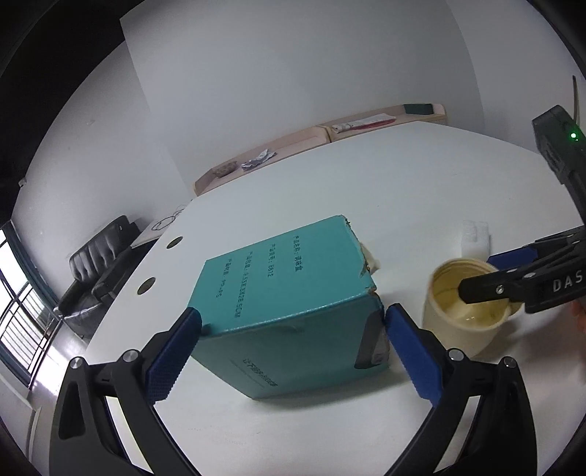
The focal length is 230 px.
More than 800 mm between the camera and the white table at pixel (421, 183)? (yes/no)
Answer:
no
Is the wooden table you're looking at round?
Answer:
The table looks white, not wooden.
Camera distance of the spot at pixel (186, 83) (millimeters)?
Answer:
1131 mm.
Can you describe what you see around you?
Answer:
I'm looking across a white table with a teal box in front of my gripper and a cream mug to the right. Another black gripper with blue fingertips is reaching in by the mug. Behind the table there's a pale wall, with a black seat and a window off to the left.
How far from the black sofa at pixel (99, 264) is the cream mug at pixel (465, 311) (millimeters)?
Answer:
Approximately 2856 mm.
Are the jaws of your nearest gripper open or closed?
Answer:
They're open.
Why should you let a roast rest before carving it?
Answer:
Resting lets the juices settle back into the meat, so it stays moister when you slice it.
